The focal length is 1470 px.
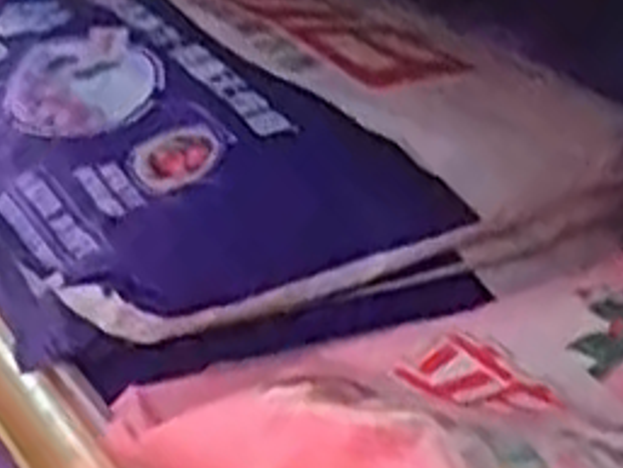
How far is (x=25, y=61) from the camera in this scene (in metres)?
0.611

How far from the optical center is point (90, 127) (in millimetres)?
568

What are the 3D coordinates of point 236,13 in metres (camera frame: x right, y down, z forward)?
(-0.032, -0.094, 0.629)

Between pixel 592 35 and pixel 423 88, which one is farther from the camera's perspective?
pixel 592 35

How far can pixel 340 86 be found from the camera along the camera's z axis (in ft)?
1.905

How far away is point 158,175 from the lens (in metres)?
0.540

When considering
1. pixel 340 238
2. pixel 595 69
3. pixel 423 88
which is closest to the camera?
pixel 340 238

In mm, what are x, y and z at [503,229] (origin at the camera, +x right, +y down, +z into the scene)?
(72, -2, 578)

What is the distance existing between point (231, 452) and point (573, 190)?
22.5 centimetres

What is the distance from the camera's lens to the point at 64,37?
2.024 ft

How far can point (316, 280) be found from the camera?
52.7cm

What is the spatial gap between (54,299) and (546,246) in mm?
200

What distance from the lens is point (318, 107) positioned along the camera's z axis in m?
0.567

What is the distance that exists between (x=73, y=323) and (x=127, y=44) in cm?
14.2

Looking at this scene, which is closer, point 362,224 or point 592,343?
point 592,343

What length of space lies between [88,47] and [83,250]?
11.9 centimetres

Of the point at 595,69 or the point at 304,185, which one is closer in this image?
the point at 304,185

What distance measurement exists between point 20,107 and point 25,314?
0.096m

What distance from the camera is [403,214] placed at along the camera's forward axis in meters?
0.543

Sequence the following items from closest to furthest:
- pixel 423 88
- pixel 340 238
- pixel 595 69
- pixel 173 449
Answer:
pixel 173 449, pixel 340 238, pixel 423 88, pixel 595 69

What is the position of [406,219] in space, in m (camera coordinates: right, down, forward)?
(0.034, -0.005, 0.545)

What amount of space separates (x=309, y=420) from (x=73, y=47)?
0.262 metres

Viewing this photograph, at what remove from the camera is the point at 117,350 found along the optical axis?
0.522m
